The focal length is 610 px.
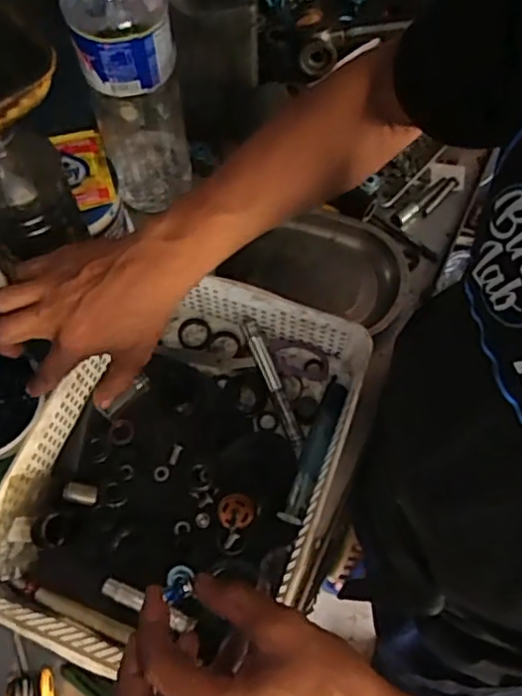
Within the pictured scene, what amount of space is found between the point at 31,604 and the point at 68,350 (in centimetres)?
22.7

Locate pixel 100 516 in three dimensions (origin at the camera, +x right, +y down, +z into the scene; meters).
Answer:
(-0.144, 0.151, 0.545)

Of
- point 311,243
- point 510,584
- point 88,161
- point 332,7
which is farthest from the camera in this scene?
point 332,7

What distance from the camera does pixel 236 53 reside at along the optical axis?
647 mm

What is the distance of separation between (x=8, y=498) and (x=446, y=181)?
1.816ft

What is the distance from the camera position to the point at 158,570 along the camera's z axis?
0.526 m

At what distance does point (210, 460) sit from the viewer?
570 mm

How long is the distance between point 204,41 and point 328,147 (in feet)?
0.852

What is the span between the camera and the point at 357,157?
0.468m

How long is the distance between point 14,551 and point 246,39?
0.545m

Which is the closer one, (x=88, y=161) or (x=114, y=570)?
(x=114, y=570)

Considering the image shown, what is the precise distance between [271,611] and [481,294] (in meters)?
0.199

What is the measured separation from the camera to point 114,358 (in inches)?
18.74

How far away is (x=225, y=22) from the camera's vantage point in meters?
0.611

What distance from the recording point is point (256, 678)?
302mm

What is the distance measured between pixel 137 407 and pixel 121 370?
4.45 inches

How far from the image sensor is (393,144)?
47.7 centimetres

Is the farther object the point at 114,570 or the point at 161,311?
the point at 114,570

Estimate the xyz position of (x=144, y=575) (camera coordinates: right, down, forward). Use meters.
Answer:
(-0.100, 0.195, 0.525)

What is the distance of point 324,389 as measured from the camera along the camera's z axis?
0.598 m

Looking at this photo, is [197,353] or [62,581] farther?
[197,353]

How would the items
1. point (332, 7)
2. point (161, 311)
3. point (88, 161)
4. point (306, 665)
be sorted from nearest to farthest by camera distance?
1. point (306, 665)
2. point (161, 311)
3. point (88, 161)
4. point (332, 7)

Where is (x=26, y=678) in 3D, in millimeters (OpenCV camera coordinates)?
(-187, 263, 485)
